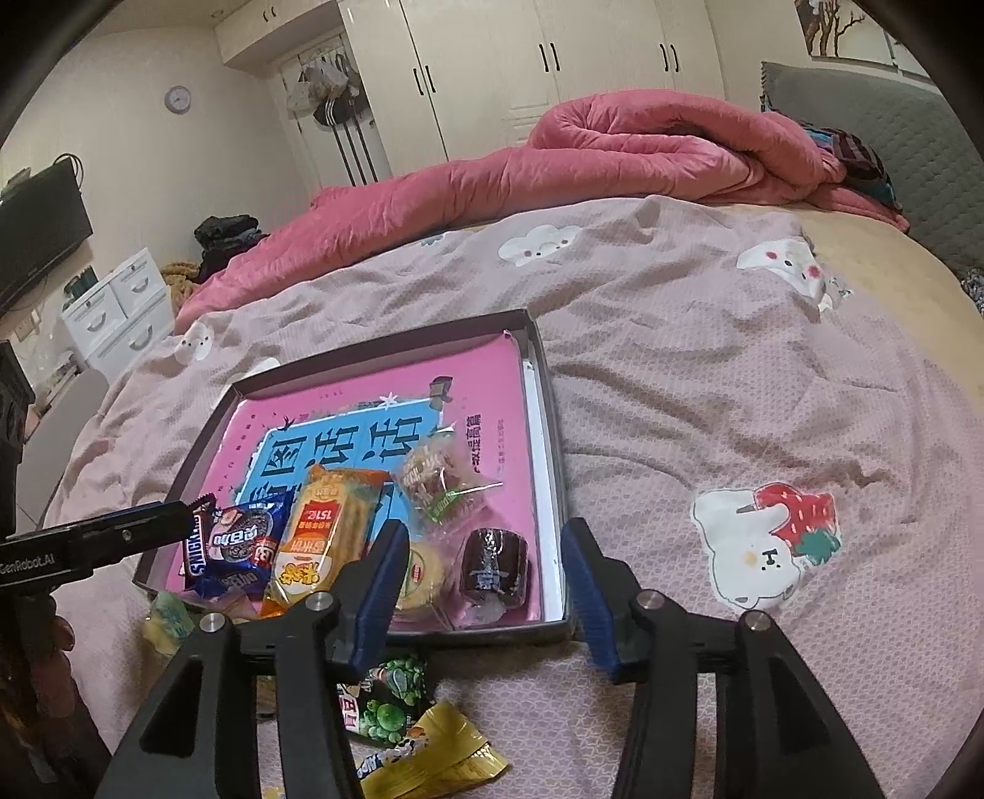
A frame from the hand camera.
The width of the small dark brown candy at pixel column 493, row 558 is 2.8 cm.
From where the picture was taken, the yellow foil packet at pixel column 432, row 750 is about 10.3 cm away.
